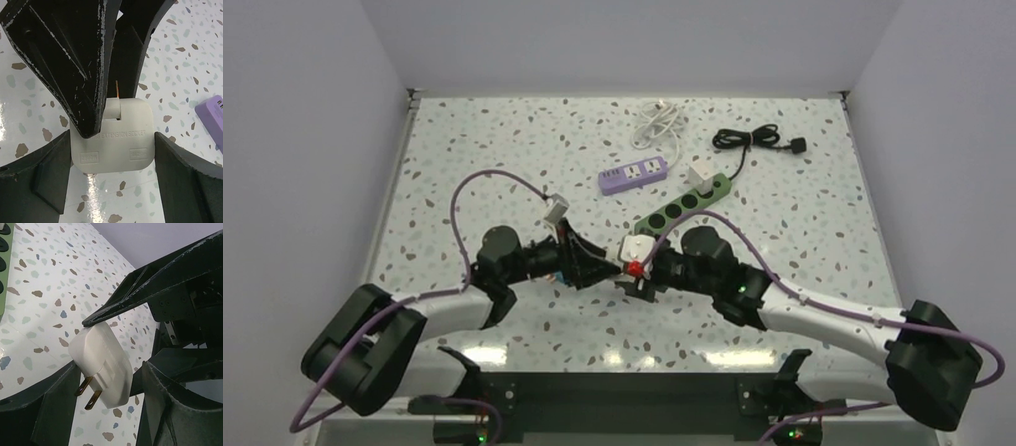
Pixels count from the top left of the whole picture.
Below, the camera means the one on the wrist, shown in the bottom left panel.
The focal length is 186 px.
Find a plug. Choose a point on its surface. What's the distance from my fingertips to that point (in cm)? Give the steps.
Where the fingertips would meet: at (110, 363), depth: about 14.8 cm
Plug: at (101, 360), depth: about 13.5 cm
Ahead = object depth - fingertip depth = 13.5 - 14.8 = -1.3 cm
Right of the fingertips: about -0.6 cm
Down from the fingertips: about -0.4 cm
Total distance = sqrt(ahead^2 + right^2 + down^2) = sqrt((-1.3)^2 + (-0.6)^2 + (-0.4)^2) = 1.5 cm
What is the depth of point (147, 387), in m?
0.12
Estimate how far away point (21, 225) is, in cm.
38.9
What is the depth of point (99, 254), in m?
0.55
